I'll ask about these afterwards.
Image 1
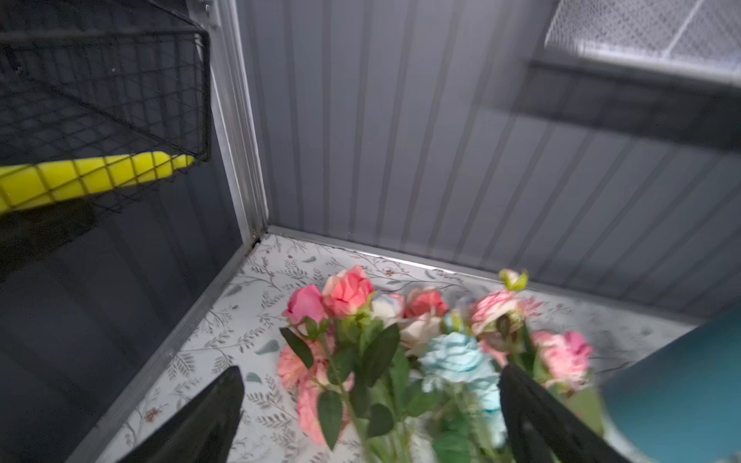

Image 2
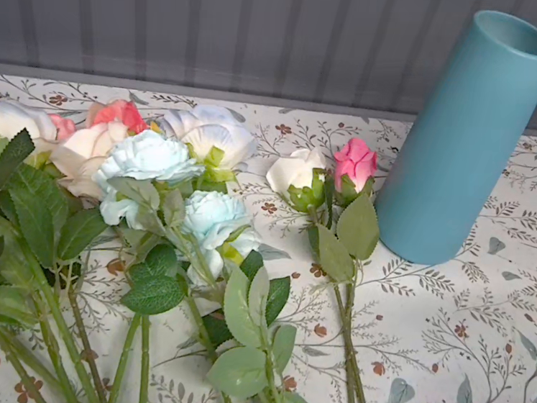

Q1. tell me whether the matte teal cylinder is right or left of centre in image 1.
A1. right

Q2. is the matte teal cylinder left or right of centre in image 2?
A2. right

